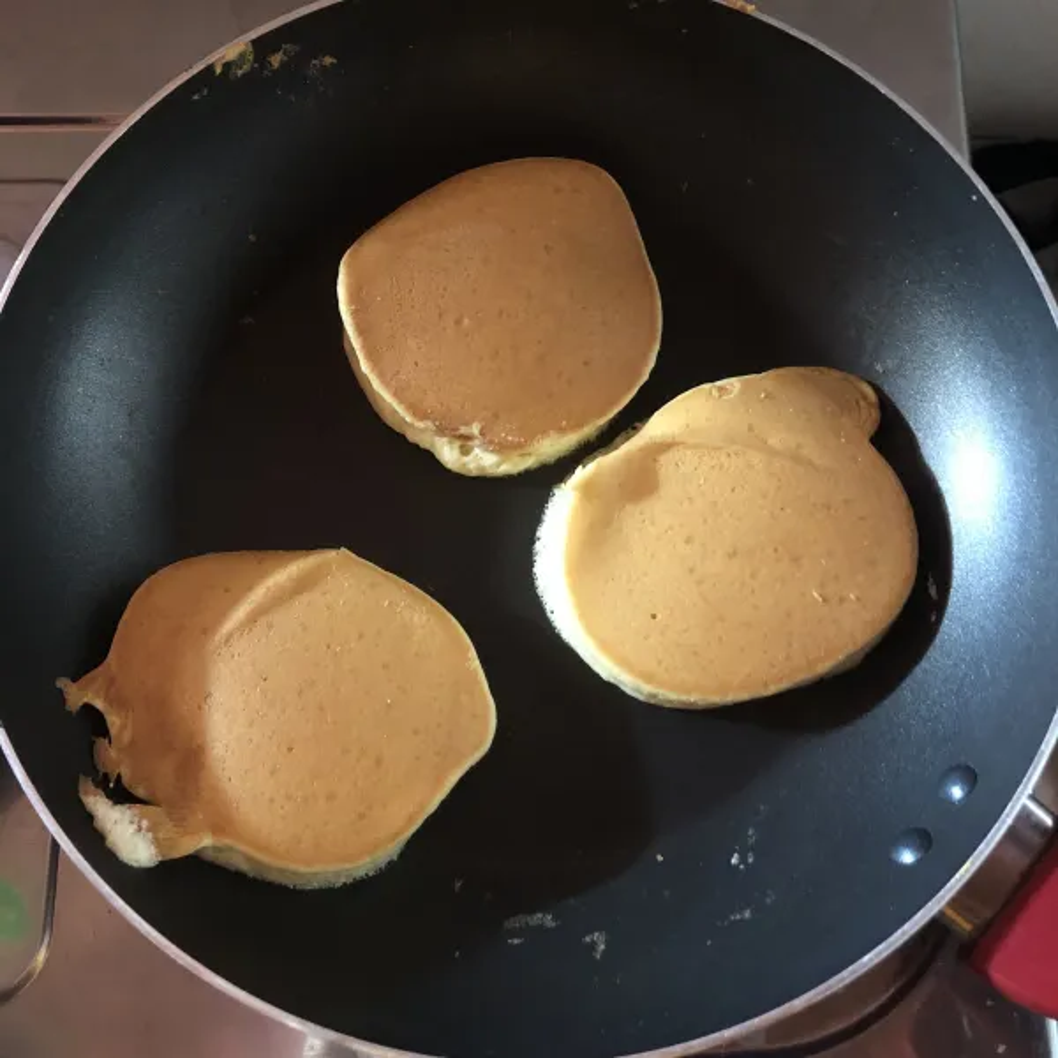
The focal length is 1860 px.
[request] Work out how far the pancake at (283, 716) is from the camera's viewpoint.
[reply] 0.470 metres.
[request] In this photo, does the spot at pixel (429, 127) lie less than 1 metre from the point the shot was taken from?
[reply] Yes.
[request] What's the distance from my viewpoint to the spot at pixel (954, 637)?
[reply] 0.483 metres.
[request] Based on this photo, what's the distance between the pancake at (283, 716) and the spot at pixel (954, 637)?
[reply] 0.174 metres.
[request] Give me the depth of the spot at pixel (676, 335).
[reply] 0.507 metres.
